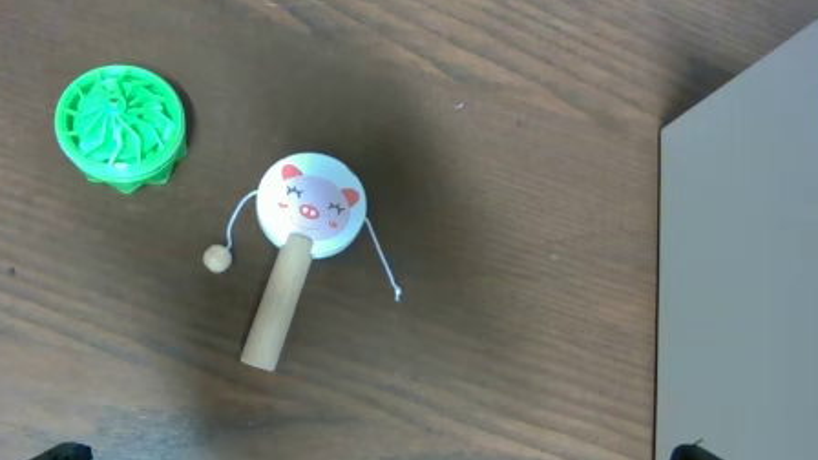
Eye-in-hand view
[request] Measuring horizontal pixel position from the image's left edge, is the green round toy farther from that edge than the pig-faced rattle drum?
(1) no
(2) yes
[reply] (1)
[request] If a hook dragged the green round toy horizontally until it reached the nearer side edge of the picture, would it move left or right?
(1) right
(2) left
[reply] (2)
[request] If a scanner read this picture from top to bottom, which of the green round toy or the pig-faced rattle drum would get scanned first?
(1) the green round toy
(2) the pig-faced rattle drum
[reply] (1)
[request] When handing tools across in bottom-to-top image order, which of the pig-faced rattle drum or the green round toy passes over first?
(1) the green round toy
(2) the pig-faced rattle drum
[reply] (2)
